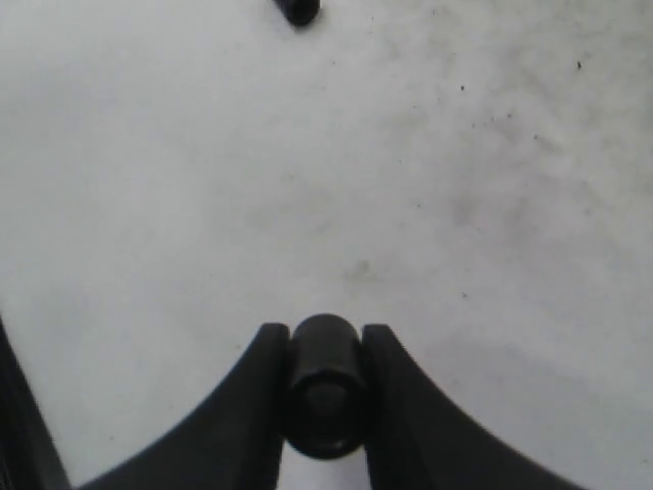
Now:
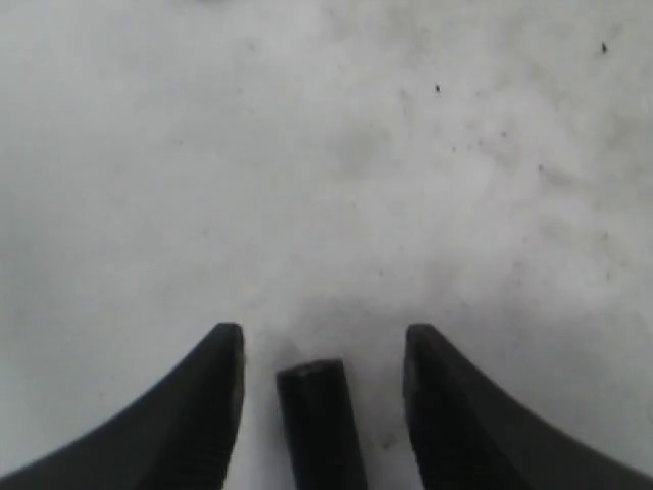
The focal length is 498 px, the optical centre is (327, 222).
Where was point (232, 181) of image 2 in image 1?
[311, 142]
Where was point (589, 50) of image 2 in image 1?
[569, 67]
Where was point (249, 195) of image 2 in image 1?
[323, 151]
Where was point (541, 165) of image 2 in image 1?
[536, 135]
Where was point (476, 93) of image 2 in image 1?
[490, 92]
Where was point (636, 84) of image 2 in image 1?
[603, 88]
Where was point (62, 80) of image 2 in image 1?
[196, 79]
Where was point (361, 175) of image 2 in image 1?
[405, 140]
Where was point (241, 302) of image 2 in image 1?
[311, 220]
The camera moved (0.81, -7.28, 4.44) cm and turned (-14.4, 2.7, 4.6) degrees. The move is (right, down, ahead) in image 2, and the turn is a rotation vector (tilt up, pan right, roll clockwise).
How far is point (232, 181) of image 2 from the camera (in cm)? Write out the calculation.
Match in image 1: (311, 142)
Lens distortion: small
Without the rotation = (311, 142) rotated by (14.4, -2.7, -4.6) degrees = (273, 8)
Disparity in y = 8 - 181 = -173 px
Pixels from centre = 8 - 222 = -214 px
Depth = (focal length · move down - pixels from centre · move ahead) / disparity = (498 · (-7.28) - (-214) · 4.44) / (-173) = (-3625.44 - (-950.16)) / (-173) = -2675.28 / (-173) = 15.5 cm
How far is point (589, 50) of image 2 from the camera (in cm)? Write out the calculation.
Match in image 1: (569, 67)
Lens distortion: small
Without the rotation = (569, 67) rotated by (14.4, -2.7, -4.6) degrees = (549, -101)
Disparity in y = -101 - 50 = -151 px
Pixels from centre = -101 - 222 = -323 px
Depth = (focal length · move down - pixels from centre · move ahead) / disparity = (498 · (-7.28) - (-323) · 4.44) / (-151) = (-3625.44 - (-1434.12)) / (-151) = -2191.32 / (-151) = 14.5 cm
